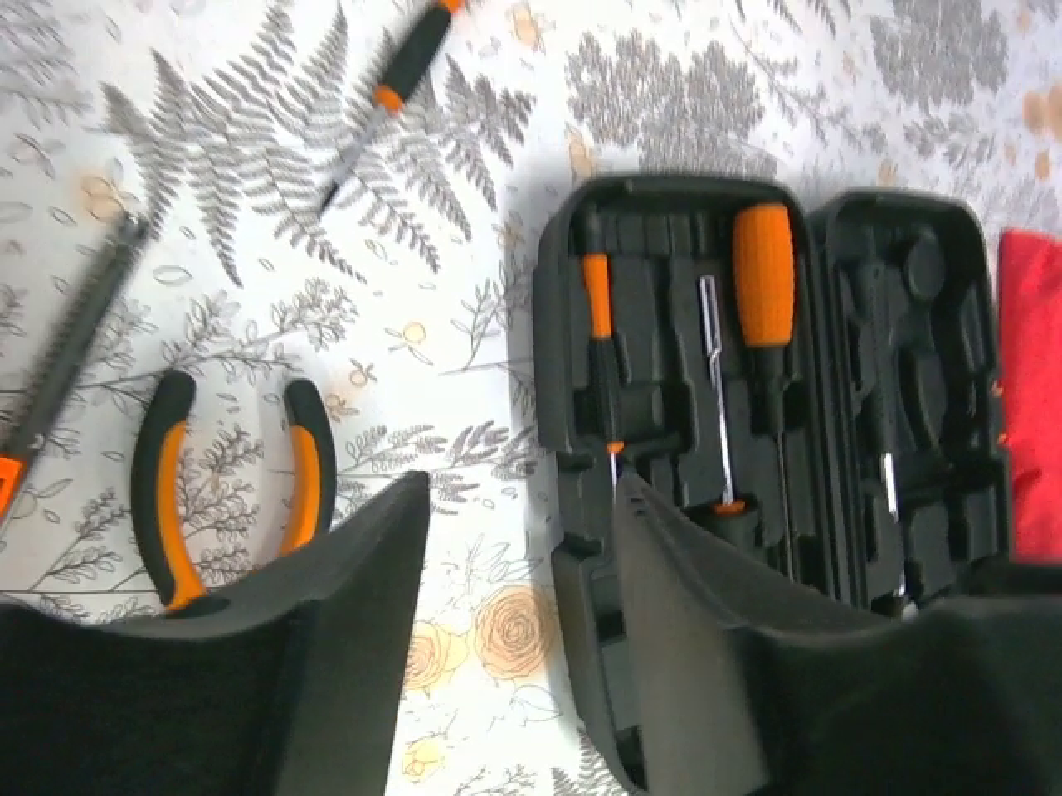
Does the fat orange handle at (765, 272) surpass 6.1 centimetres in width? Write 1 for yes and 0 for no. 0
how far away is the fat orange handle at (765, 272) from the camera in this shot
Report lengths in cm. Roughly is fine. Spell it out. twenty-nine centimetres
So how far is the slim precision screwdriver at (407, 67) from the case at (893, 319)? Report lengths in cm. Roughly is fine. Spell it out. twenty-eight centimetres
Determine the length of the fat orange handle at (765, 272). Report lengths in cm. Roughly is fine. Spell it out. six centimetres
